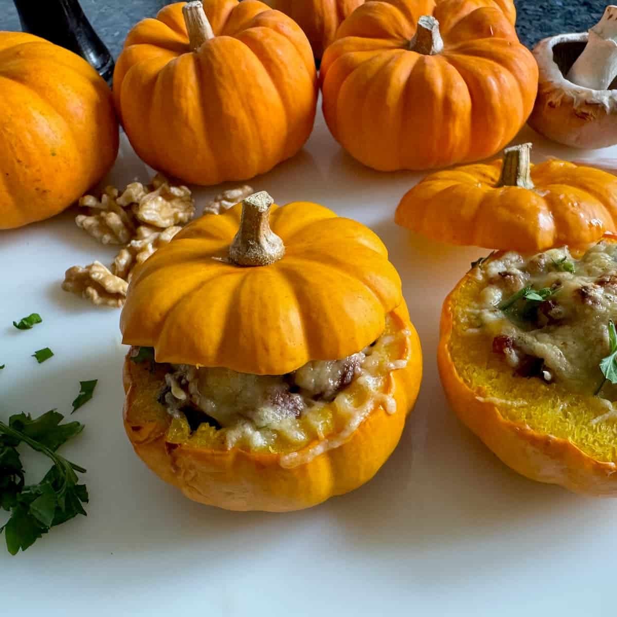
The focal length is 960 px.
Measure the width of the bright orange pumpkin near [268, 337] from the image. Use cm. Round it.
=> approximately 8 centimeters
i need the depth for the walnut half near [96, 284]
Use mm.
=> approximately 334 millimeters
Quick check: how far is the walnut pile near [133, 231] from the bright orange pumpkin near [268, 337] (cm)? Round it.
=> approximately 13 centimeters
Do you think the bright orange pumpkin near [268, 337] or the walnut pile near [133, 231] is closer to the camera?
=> the bright orange pumpkin
